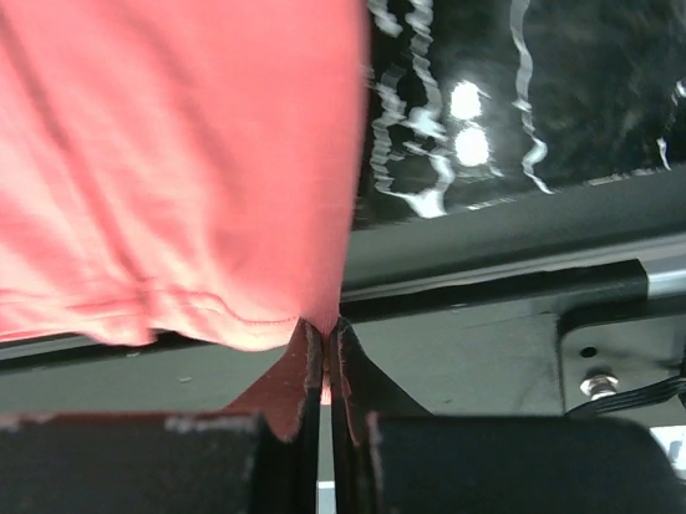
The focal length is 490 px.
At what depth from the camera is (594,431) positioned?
3.4cm

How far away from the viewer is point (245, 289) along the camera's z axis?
0.174m

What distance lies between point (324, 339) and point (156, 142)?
86 mm

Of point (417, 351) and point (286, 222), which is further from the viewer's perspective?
point (417, 351)

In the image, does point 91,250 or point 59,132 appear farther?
point 91,250

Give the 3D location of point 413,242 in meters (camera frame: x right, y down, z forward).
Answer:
(0.026, -0.006, 0.183)

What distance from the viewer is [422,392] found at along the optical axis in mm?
226

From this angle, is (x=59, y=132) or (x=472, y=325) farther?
(x=472, y=325)

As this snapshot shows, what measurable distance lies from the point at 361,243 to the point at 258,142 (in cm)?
5.5

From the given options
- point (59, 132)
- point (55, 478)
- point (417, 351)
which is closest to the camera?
point (55, 478)

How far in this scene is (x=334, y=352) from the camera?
11.3cm

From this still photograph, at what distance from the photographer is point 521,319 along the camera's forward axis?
0.194 m

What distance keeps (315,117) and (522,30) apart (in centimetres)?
6.3

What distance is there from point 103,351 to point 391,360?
14.4 centimetres

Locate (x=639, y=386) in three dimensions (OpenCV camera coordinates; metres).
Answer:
(0.122, 0.054, 0.201)

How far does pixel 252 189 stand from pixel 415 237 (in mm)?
62

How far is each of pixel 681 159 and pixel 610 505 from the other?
0.512ft

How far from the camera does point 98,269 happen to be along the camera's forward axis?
0.188 meters

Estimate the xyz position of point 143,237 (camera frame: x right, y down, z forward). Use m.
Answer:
(-0.072, -0.007, 0.175)

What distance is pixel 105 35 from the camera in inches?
5.44

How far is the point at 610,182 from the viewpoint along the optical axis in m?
0.160

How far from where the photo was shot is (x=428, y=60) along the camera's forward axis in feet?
0.467

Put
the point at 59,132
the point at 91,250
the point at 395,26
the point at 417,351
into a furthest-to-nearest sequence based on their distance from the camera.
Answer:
the point at 417,351
the point at 91,250
the point at 59,132
the point at 395,26
